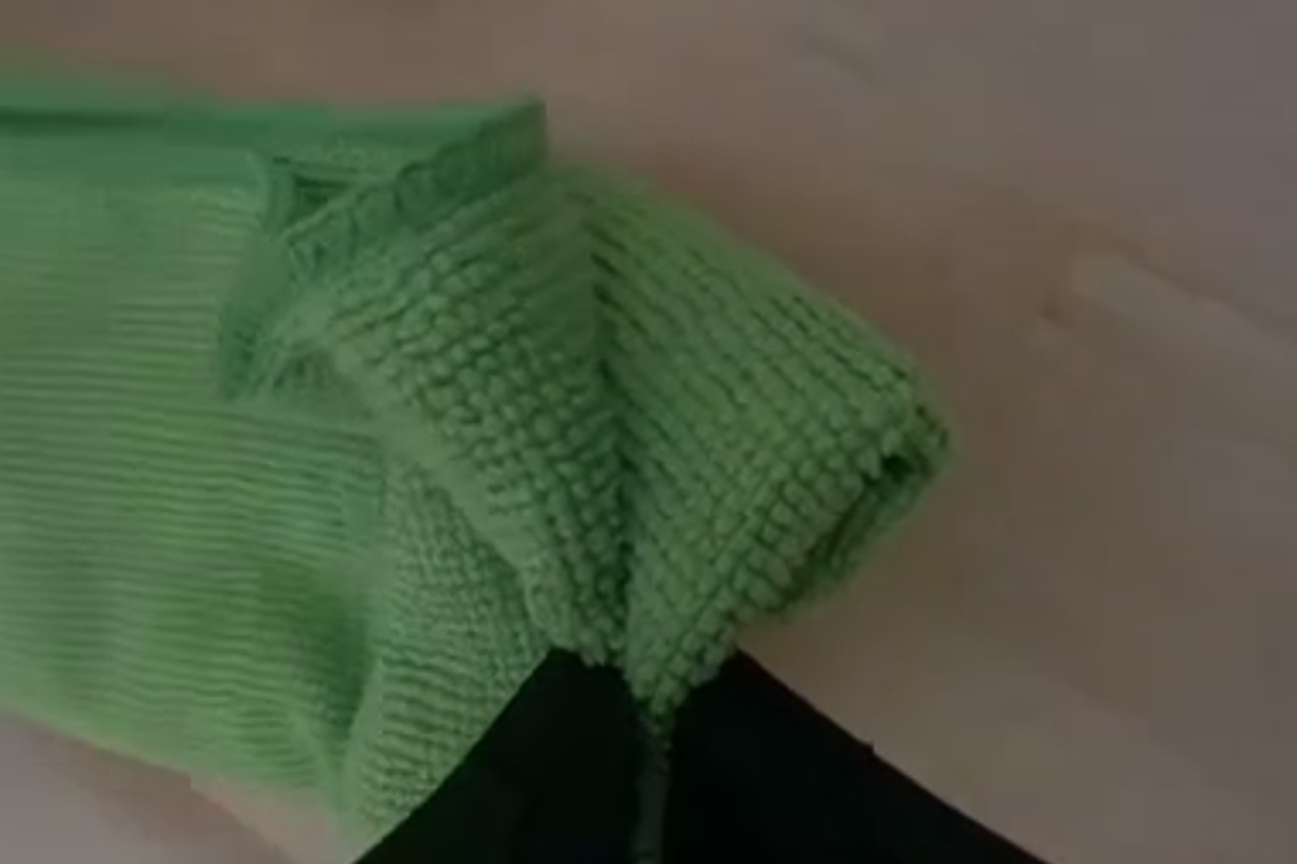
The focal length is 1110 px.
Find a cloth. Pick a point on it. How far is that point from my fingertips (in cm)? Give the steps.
Where the fingertips would meet: pixel (657, 678), depth ≈ 11.0 cm
Cloth: pixel (247, 411), depth ≈ 14.9 cm
Ahead = object depth - fingertip depth = 14.9 - 11.0 = 3.9 cm
Right of the fingertips ≈ -5.2 cm
Down from the fingertips ≈ -2.9 cm
Distance = sqrt(ahead^2 + right^2 + down^2) = sqrt(3.9^2 + (-5.2)^2 + (-2.9)^2) = 7.1 cm
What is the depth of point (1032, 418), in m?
0.14
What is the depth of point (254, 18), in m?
0.17
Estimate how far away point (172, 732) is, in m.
0.16
